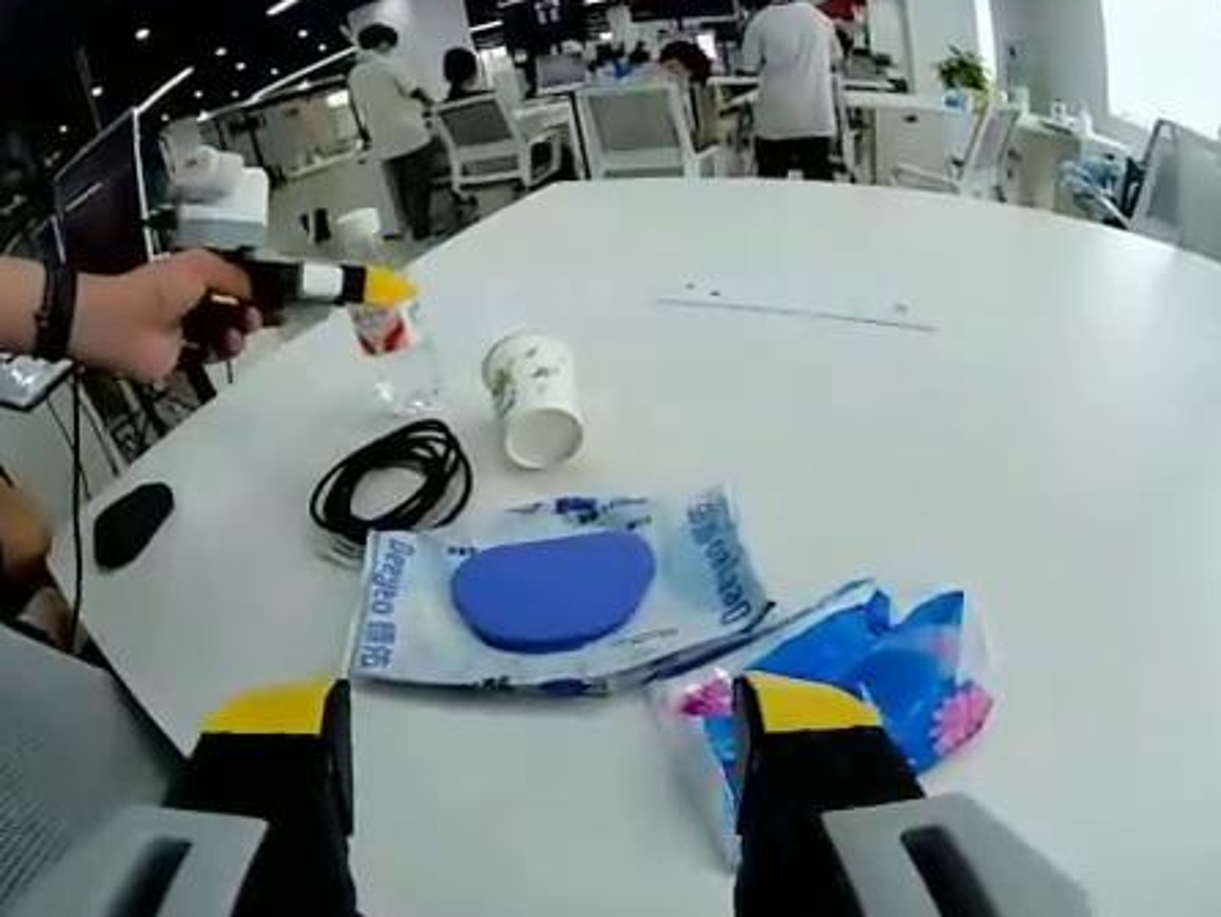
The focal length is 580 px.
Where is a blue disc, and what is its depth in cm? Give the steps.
Pixel: (540, 598)
Edges: (457, 610), (649, 578)
Apparent size = √((649 - 457)² + (610 - 578)²) = 195 px
Real size ≈ 10.0 cm
Distance = focal length × real size / apparent size = 580 × 10.0 / 195 = 29.7 cm
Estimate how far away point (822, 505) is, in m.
0.307
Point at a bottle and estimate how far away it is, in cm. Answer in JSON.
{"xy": [390, 327], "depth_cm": 43.2}
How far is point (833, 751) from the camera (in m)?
0.072
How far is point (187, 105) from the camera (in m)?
4.191
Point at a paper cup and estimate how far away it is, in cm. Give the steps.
Pixel: (529, 368)
Edges: (523, 336), (542, 466)
Apparent size = √((542 - 523)² + (466 - 336)²) = 131 px
Real size ≈ 9.2 cm
Distance = focal length × real size / apparent size = 580 × 9.2 / 131 = 40.7 cm
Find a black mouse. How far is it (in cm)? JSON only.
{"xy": [132, 518], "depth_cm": 41.9}
